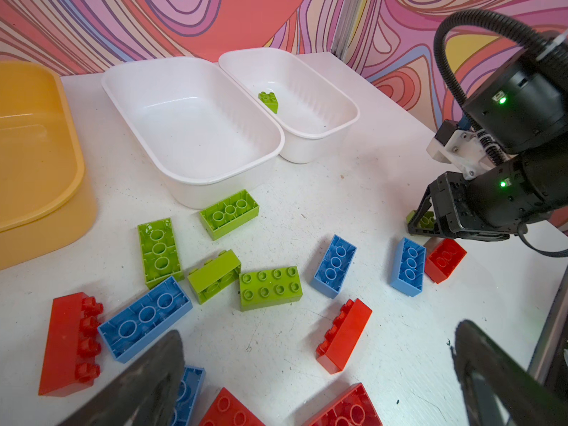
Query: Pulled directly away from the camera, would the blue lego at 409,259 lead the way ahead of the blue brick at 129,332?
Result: yes
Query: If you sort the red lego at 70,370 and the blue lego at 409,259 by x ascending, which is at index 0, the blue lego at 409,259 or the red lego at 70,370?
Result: the red lego
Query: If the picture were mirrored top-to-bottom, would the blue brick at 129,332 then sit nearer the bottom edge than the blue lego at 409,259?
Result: no
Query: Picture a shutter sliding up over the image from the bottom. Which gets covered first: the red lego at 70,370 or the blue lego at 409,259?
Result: the red lego
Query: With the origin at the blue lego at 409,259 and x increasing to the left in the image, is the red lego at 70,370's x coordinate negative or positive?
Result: positive
